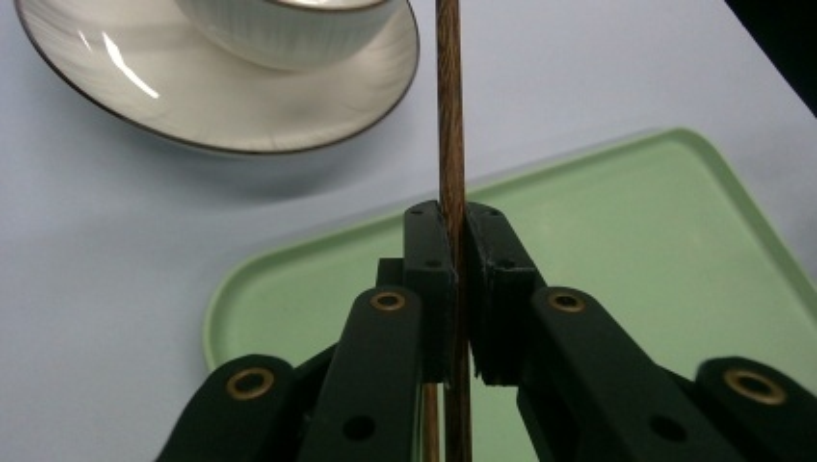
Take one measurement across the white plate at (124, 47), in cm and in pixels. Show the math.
Actual size: about 15.2 cm
Opposite edges: (60, 75), (412, 78)
Size in pixels = sqrt((412 - 60)^2 + (78 - 75)^2) = 352 px
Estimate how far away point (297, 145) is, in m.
0.198
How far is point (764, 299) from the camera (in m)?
0.295
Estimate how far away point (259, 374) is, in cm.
6.1
